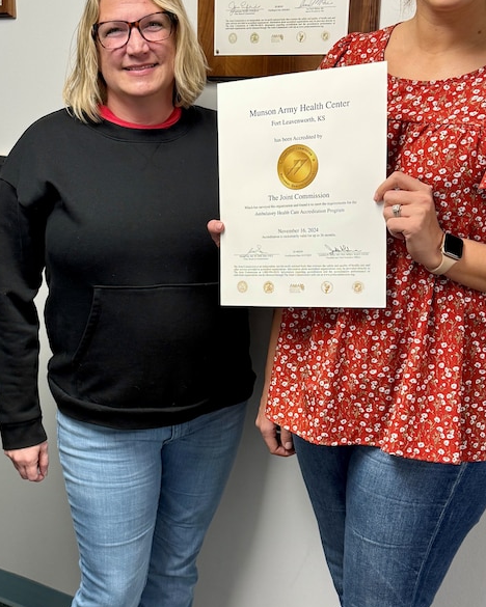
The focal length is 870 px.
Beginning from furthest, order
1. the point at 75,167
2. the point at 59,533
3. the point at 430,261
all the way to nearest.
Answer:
the point at 59,533 → the point at 75,167 → the point at 430,261

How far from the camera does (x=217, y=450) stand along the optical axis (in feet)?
5.59

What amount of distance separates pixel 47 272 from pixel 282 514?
77 cm

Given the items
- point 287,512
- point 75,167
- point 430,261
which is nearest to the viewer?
point 430,261

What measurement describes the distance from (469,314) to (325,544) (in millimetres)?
550

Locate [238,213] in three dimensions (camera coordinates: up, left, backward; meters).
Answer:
(0.14, 0.01, -1.41)

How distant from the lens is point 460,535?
1.45 metres

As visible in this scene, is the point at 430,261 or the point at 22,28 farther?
the point at 22,28

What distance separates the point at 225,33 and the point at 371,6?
30cm

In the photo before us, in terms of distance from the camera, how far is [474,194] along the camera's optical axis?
1.29 meters

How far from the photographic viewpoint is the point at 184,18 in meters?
1.55

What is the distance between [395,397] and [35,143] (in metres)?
0.76

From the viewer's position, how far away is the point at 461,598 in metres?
1.77

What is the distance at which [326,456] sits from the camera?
1478 millimetres

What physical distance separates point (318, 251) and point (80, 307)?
45cm

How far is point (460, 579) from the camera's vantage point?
1766 mm

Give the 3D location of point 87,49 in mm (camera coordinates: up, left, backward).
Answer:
(449, 276, -1541)

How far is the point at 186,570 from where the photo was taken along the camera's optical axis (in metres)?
1.80

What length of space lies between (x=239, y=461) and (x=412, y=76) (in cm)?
95

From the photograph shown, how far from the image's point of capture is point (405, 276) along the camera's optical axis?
1.34 metres

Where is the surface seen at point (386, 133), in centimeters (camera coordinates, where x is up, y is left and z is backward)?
(24, -21, -129)

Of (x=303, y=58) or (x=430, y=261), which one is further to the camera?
(x=303, y=58)

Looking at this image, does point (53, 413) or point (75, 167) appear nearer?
point (75, 167)
